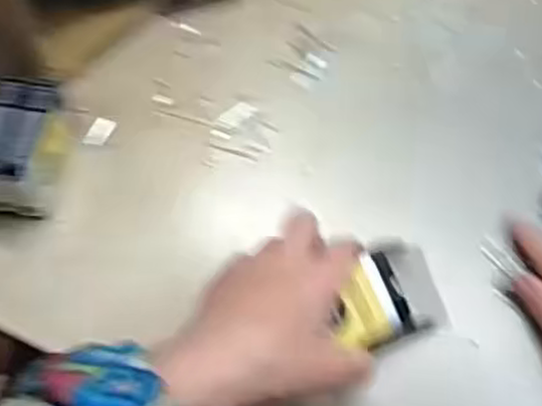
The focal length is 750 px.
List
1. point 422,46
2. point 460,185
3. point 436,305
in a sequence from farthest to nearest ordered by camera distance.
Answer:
point 422,46 → point 460,185 → point 436,305

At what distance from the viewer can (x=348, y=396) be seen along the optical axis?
1.459 ft

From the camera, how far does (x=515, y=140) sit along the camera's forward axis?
0.53m

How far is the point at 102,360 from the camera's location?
0.34 m

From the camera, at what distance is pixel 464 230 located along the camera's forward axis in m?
0.50

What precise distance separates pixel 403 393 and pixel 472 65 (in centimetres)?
25.5

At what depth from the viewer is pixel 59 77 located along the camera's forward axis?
538 mm

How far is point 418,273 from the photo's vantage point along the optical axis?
469mm

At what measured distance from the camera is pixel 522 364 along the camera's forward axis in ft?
1.47

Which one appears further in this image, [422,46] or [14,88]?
[422,46]

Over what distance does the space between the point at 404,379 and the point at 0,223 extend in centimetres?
28.4

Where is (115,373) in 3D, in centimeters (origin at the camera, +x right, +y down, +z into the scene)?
(-6.9, 7.6, 33.4)

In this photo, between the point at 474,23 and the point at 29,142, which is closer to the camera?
the point at 29,142

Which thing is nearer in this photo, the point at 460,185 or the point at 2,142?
the point at 2,142

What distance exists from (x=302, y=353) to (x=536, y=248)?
0.618 ft

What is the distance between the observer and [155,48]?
1.861 ft

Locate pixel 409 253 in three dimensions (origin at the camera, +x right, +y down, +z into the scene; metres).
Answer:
(0.087, 0.032, 0.468)

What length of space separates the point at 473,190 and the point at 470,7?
0.16 meters

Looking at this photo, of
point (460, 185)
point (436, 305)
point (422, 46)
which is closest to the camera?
point (436, 305)

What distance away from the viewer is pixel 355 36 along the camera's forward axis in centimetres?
57.5

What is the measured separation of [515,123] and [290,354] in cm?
26.3

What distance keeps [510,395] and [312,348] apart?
13.8 cm

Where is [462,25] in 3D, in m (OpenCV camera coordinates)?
(0.150, -0.138, 0.576)
